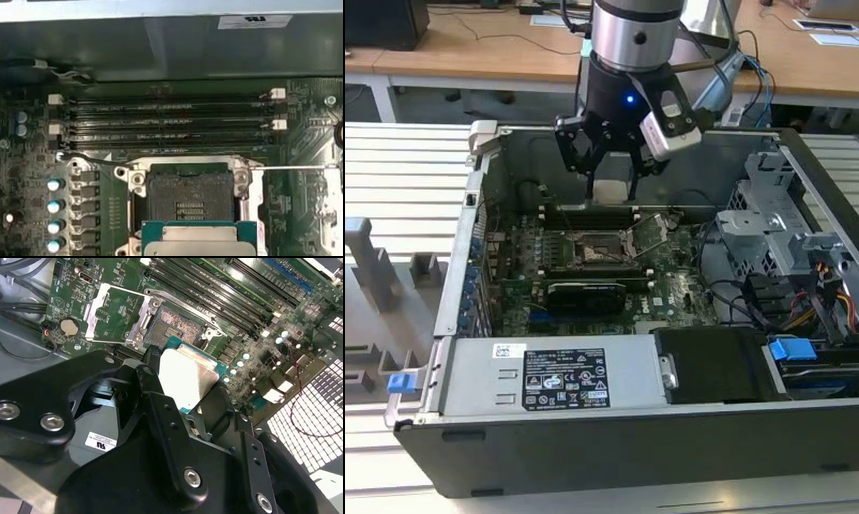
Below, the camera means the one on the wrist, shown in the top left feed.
1. Which is nearer in depth, the surface at (x=312, y=239) or the surface at (x=329, y=24)?
The surface at (x=329, y=24)
2. Please estimate how far the surface at (x=21, y=179) lies from the surface at (x=28, y=97). I need it in centimeters.
5.8 centimetres
3. From where the camera is, is the surface at (x=226, y=22) the more distant one compared to the surface at (x=21, y=179)?
No
4. How far is the surface at (x=85, y=199) from the surface at (x=226, y=22) in centimeters?
16.1 centimetres
5. How far does the surface at (x=312, y=239) sit from the surface at (x=262, y=136) in centimeters?
7.8 centimetres
6. Guess how far the surface at (x=262, y=136) is from the lens. I need it in centimeters.
27.4 centimetres
7. Quick one: depth of the surface at (x=28, y=97) in centimeters?
28.4 centimetres
